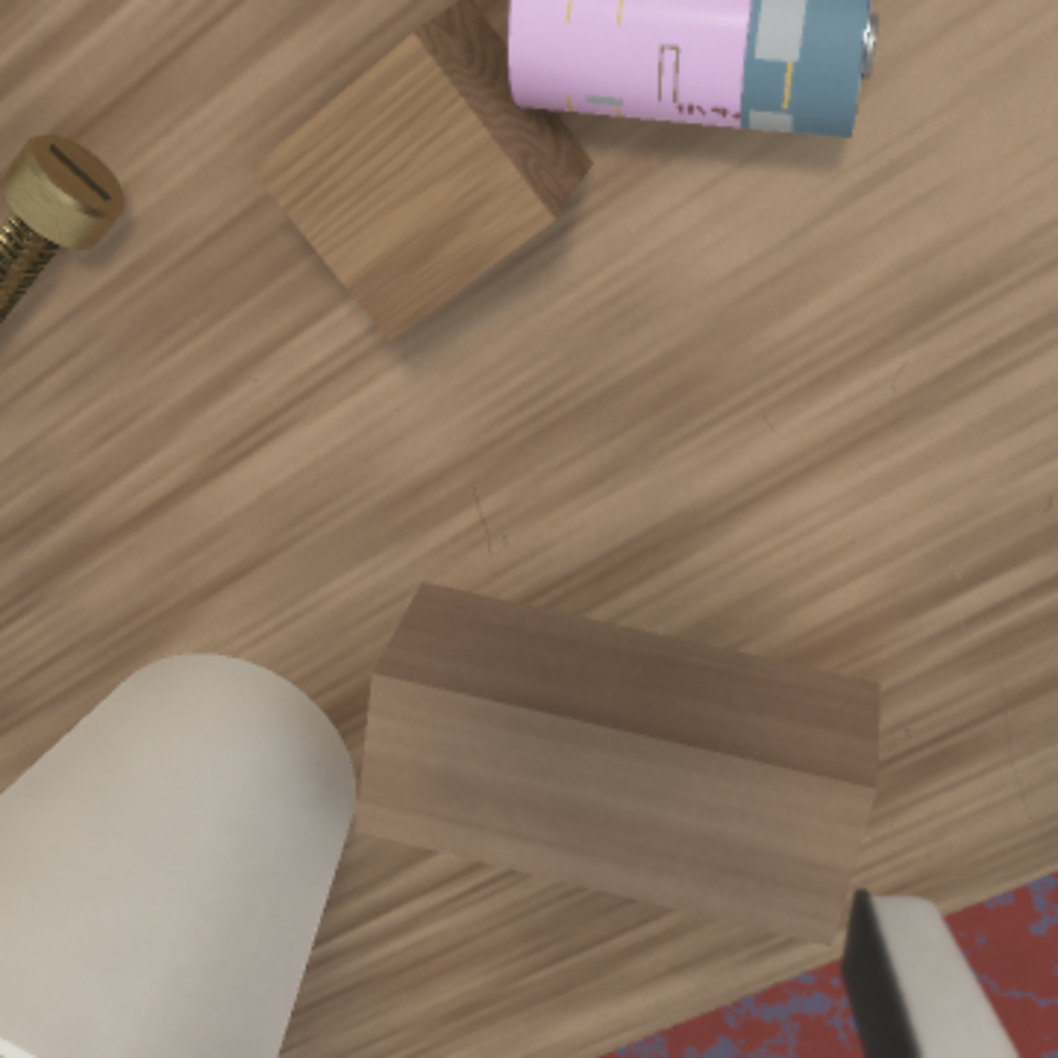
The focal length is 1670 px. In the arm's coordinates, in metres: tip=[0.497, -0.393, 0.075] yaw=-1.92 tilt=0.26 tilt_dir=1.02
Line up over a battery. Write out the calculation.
Battery: at (697, 60)
Spot straight below the gripper: (697, 232)
Gap right in the image: about 0.001 m
Gap up in the image: about 0.032 m
Image right, in the arm's axes = (cos(yaw), sin(yaw)) = (cos(-1.92), sin(-1.92)) = (-0.342, -0.940)
Image up, in the arm's axes = (-sin(yaw), cos(yaw)) = (0.940, -0.342)
Move = gap right * image right + gap up * image up = 0.001 * (-0.342, -0.940) + 0.032 * (0.940, -0.342) = (0.030, -0.012) m
Goal = tip + move = (0.497, -0.393) + (0.030, -0.012) = (0.527, -0.405) m
Distance to move = sqrt(0.030^2 + (-0.012)^2) = 0.032 m
Already lined up (within 0.02 m)? 0.032 >= 0.02, so no
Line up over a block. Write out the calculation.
Block: at (424, 171)
Spot straight below the gripper: (697, 232)
Gap right in the image: about -0.036 m
Gap up in the image: about 0.015 m
Image right, in the arm's axes = (cos(yaw), sin(yaw)) = (cos(-1.92), sin(-1.92)) = (-0.342, -0.940)
Image up, in the arm's axes = (-sin(yaw), cos(yaw)) = (0.940, -0.342)
Move = gap right * image right + gap up * image up = -0.036 * (-0.342, -0.940) + 0.015 * (0.940, -0.342) = (0.026, 0.029) m
Goal = tip + move = (0.497, -0.393) + (0.026, 0.029) = (0.523, -0.364) m
Distance to move = sqrt(0.026^2 + 0.029^2) = 0.039 m
Already lined up (within 0.02 m)? 0.039 >= 0.02, so no
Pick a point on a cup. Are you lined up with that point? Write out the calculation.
Cup: at (136, 877)
Spot straight below the gripper: (697, 232)
Gap right in the image: about -0.073 m
Gap up in the image: about -0.089 m
Image right, in the arm's axes = (cos(yaw), sin(yaw)) = (cos(-1.92), sin(-1.92)) = (-0.342, -0.940)
Image up, in the arm's axes = (-sin(yaw), cos(yaw)) = (0.940, -0.342)
Move = gap right * image right + gap up * image up = -0.073 * (-0.342, -0.940) + (-0.089) * (0.940, -0.342) = (-0.059, 0.099) m
Goal = tip + move = (0.497, -0.393) + (-0.059, 0.099) = (0.438, -0.294) m
Distance to move = sqrt((-0.059)^2 + 0.099^2) = 0.115 m
Lined up (within 0.02 m)? 0.115 >= 0.02, so no
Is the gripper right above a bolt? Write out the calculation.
Bolt: at (45, 218)
Spot straight below the gripper: (697, 232)
Gap right in the image: about -0.105 m
Gap up in the image: about -0.002 m
Image right, in the arm's axes = (cos(yaw), sin(yaw)) = (cos(-1.92), sin(-1.92)) = (-0.342, -0.940)
Image up, in the arm's axes = (-sin(yaw), cos(yaw)) = (0.940, -0.342)
Move = gap right * image right + gap up * image up = -0.105 * (-0.342, -0.940) + (-0.002) * (0.940, -0.342) = (0.034, 0.099) m
Goal = tip + move = (0.497, -0.393) + (0.034, 0.099) = (0.531, -0.294) m
Distance to move = sqrt(0.034^2 + 0.099^2) = 0.105 m
Lined up (within 0.02 m)? 0.105 >= 0.02, so no
